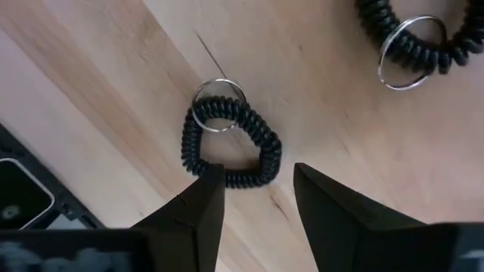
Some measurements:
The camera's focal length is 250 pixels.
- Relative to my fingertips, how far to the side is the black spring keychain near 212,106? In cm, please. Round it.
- 2cm to the left
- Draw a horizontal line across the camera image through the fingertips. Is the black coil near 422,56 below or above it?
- above
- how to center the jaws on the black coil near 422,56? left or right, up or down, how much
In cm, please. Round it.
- 5cm to the right / 5cm up
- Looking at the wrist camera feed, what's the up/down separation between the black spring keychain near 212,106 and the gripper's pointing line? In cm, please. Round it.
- 3cm up
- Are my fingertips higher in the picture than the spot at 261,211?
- yes
